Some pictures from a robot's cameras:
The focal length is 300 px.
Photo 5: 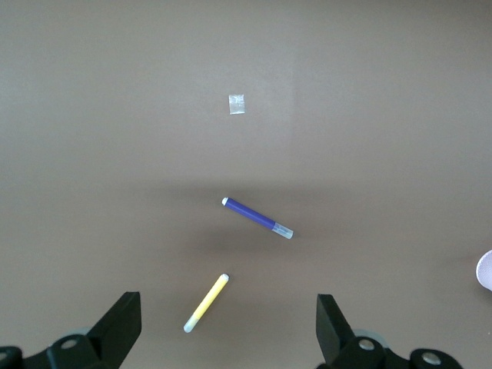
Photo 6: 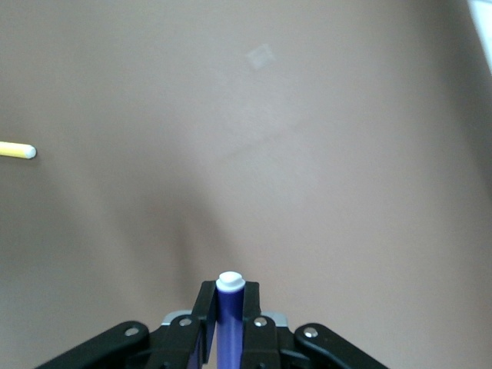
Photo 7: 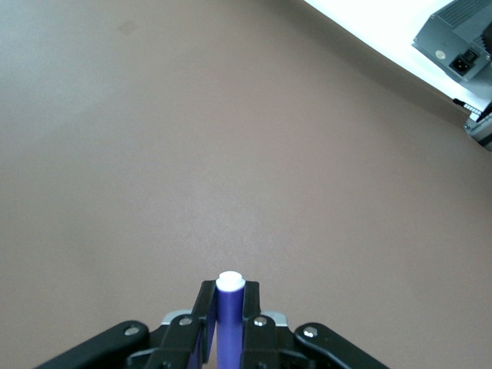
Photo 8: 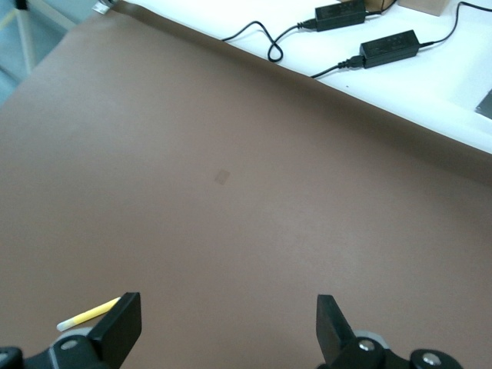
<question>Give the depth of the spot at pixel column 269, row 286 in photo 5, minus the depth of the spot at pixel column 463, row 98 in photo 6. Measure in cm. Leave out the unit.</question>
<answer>15.3</answer>
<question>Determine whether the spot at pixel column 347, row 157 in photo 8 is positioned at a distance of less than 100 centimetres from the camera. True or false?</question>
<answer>true</answer>
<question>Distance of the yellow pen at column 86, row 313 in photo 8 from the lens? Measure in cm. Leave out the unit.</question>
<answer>55.1</answer>
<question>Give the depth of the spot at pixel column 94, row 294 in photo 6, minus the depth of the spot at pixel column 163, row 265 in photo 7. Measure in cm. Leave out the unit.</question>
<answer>5.0</answer>
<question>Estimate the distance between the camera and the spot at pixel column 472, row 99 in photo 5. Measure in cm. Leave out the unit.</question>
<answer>47.5</answer>
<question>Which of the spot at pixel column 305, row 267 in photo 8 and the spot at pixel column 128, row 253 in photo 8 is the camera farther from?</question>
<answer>spot at pixel column 128, row 253 in photo 8</answer>
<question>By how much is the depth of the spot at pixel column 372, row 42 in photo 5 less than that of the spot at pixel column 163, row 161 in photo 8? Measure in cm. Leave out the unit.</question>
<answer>17.7</answer>
